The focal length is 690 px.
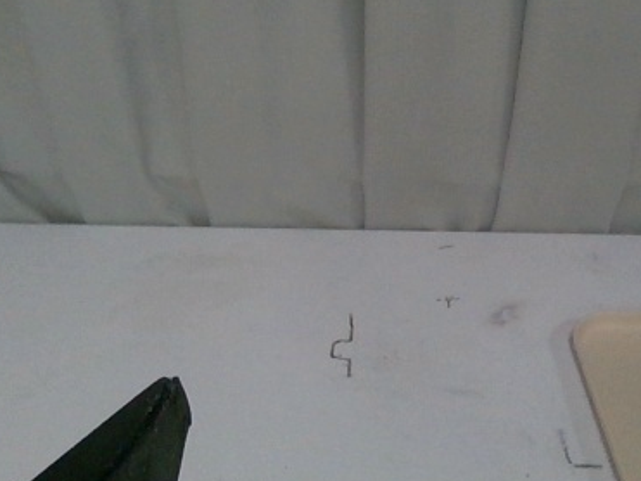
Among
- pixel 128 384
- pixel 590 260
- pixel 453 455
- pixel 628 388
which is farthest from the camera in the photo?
pixel 590 260

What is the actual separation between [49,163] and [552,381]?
0.469m

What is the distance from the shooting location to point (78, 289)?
0.592 metres

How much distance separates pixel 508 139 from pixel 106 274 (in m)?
0.362

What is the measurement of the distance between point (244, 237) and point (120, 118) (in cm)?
15.3

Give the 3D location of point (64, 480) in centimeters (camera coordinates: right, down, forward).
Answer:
(-2.8, 2.7, 8.0)

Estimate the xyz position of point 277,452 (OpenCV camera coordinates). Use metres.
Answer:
(-0.026, 0.130, 0.427)

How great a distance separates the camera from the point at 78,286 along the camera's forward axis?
595 mm

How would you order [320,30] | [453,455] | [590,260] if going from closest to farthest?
[453,455] < [320,30] < [590,260]

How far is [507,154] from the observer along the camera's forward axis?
0.579m

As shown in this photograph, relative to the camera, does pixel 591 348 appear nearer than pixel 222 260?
Yes

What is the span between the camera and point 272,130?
584 millimetres

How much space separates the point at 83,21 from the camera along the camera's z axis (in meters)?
0.538

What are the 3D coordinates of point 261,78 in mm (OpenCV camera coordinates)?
(-46, -128, 555)

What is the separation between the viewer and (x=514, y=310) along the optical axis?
542 mm

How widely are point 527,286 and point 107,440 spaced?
52.5 cm

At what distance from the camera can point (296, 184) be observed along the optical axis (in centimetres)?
62.0

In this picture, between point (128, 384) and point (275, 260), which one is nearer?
point (128, 384)

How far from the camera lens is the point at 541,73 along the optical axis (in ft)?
1.729

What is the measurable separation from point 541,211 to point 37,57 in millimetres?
442

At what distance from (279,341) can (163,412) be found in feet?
1.414

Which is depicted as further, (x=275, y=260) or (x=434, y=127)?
(x=275, y=260)

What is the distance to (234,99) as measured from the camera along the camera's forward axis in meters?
0.568
